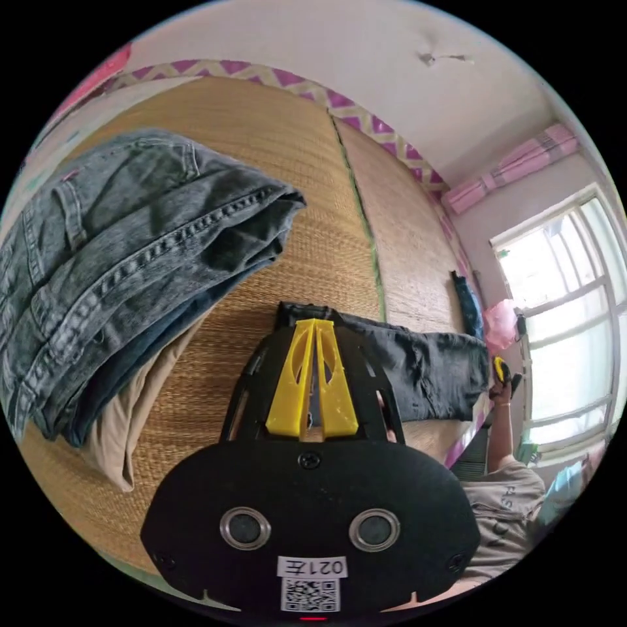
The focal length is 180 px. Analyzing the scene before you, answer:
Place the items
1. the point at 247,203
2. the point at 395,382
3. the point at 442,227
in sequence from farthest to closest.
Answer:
the point at 442,227, the point at 395,382, the point at 247,203

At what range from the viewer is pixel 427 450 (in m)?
0.559

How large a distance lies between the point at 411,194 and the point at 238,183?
1810mm

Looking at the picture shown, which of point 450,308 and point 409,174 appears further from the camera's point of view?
point 409,174

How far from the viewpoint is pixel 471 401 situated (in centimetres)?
80.4

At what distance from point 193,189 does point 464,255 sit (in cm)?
286.5

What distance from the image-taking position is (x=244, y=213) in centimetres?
22.6

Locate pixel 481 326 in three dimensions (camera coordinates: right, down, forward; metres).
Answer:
(1.304, 0.058, 1.094)

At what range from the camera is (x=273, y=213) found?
0.820 ft

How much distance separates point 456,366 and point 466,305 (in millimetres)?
518

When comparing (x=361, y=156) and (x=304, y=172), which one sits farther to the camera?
(x=361, y=156)

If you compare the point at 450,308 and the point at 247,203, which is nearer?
the point at 247,203

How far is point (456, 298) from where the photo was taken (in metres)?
1.104

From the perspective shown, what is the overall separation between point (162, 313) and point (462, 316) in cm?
153.7

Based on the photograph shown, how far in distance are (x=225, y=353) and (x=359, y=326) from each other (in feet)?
1.088

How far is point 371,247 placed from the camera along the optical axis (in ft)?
2.168

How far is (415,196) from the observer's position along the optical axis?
141.6 cm

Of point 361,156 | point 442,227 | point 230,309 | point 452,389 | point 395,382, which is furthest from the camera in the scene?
point 442,227

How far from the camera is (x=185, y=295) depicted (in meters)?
0.228

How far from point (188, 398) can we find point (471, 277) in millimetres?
2699

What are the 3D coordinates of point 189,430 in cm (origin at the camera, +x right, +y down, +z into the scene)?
(-22.7, 20.0, 24.8)

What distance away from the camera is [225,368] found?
313 millimetres

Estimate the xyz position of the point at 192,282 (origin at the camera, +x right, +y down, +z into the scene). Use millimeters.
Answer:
(-179, -53, 230)
